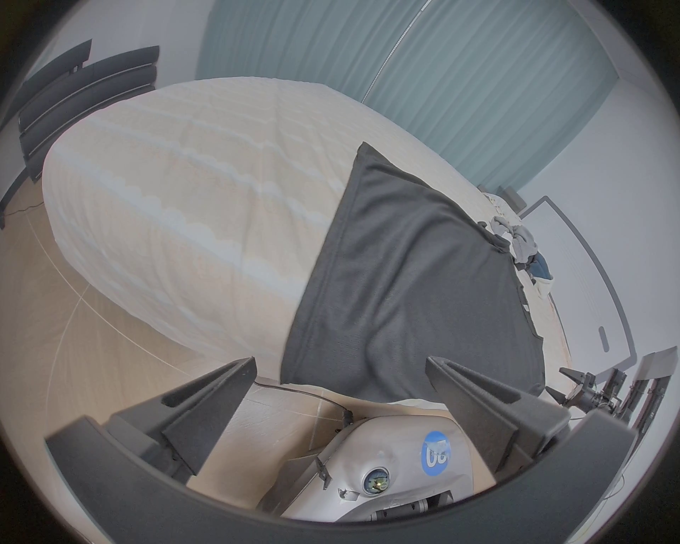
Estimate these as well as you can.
**Question:** Am I right that the spot at pixel (326, 304) is closer to the camera than the spot at pixel (482, 368), or not? Format: JSON
**Answer:** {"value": true}

**Question:** Am I right that the spot at pixel (475, 229) is closer to the camera than the spot at pixel (408, 384), or not? Format: JSON
**Answer:** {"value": false}

**Question:** Am I right that the spot at pixel (312, 308) is closer to the camera than the spot at pixel (421, 256), or not? Format: JSON
**Answer:** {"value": true}

**Question:** Guess how far the spot at pixel (454, 223) is from the lens. [metres] Round it. Format: JSON
**Answer:** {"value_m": 0.34}

**Question:** For the log: distance between the spot at pixel (482, 368) and the spot at pixel (408, 384)? [metres] Round it. Format: JSON
**Answer:** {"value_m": 0.12}

**Question:** Distance of the spot at pixel (326, 304) relative to the spot at pixel (421, 256)? [metres] Round it. Format: JSON
**Answer:** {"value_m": 0.14}

**Question:** Give an estimate of the distance between the spot at pixel (454, 223) and the spot at pixel (475, 229). [metres] Round it. Format: JSON
**Answer:** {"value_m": 0.13}

